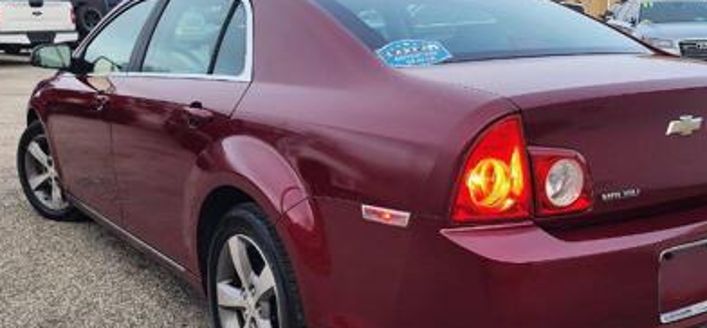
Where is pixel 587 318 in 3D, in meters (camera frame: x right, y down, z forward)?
(0.60, 0.40, 2.18)

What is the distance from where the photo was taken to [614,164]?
2265 millimetres

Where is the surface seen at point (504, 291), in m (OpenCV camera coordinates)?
(0.37, 0.31, 2.08)

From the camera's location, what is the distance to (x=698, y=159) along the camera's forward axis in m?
2.45

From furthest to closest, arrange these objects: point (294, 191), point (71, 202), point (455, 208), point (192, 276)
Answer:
point (71, 202)
point (192, 276)
point (294, 191)
point (455, 208)

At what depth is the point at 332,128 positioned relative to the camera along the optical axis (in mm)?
2430

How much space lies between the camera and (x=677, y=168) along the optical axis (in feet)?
7.86

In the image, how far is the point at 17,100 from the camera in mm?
11785

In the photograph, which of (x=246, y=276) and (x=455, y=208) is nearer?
(x=455, y=208)

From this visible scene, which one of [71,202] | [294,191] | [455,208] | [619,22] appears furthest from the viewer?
[619,22]

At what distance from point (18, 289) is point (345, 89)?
7.59ft

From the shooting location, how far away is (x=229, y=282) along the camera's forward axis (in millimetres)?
3029

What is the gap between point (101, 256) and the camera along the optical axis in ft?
14.8

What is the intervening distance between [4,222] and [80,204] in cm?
96

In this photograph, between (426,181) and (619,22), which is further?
(619,22)

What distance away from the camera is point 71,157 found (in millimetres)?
4503

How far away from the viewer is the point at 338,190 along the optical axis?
236 centimetres

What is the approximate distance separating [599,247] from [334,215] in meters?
0.71

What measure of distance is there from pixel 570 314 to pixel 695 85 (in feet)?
2.63

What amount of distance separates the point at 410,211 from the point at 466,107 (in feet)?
0.98

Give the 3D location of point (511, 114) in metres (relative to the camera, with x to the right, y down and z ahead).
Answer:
(0.39, -0.12, 2.14)

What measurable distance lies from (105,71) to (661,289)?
282 centimetres
